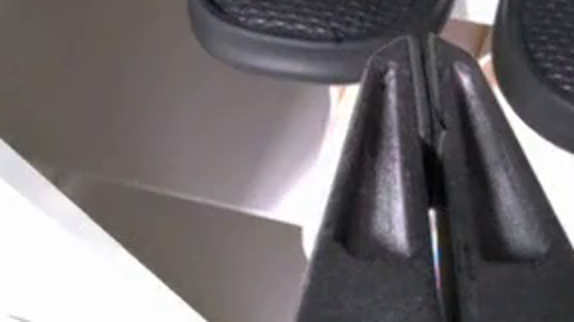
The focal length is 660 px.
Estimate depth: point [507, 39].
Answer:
approximately 16.9 centimeters
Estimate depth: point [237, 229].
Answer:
approximately 63.7 centimeters
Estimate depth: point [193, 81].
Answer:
approximately 46.3 centimeters
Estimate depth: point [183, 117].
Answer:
approximately 45.5 centimeters
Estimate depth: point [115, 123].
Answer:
approximately 46.5 centimeters
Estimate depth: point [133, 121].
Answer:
approximately 46.2 centimeters
